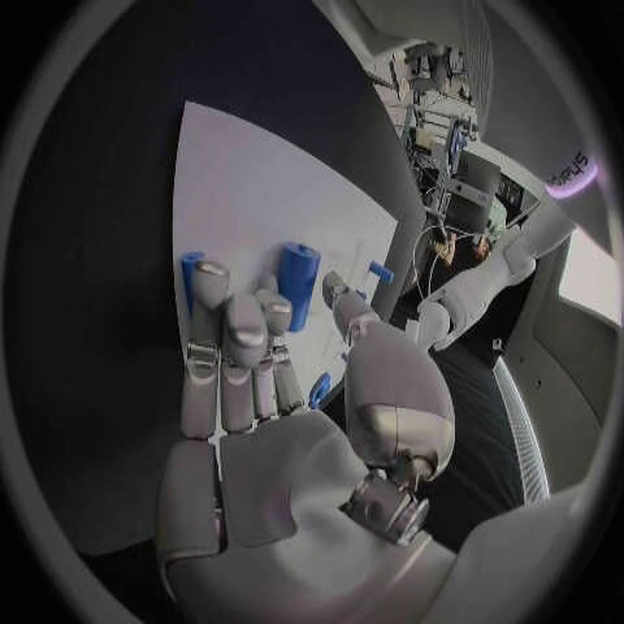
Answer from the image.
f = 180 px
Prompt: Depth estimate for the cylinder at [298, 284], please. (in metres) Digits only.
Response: 0.142

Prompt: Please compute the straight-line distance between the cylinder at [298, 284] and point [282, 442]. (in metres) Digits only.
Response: 0.098

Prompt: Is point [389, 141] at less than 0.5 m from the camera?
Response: yep

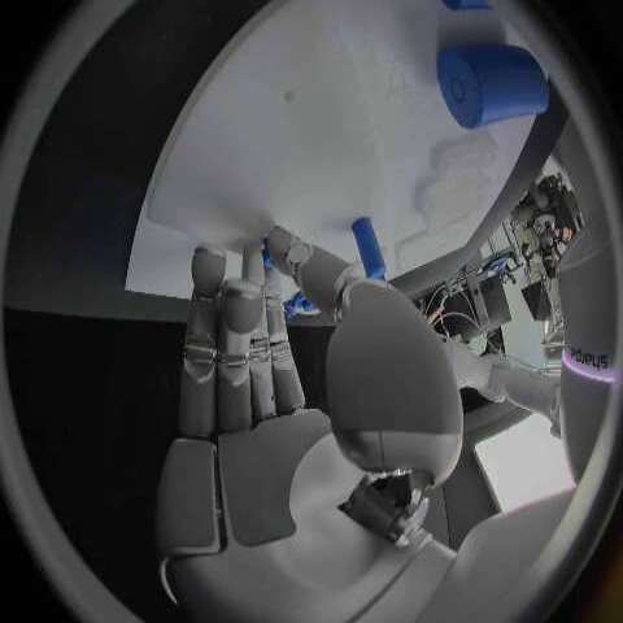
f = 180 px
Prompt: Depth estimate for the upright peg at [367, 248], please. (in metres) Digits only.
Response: 0.121

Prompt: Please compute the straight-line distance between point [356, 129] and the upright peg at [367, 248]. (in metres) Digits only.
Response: 0.067

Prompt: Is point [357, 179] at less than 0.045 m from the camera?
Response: nope

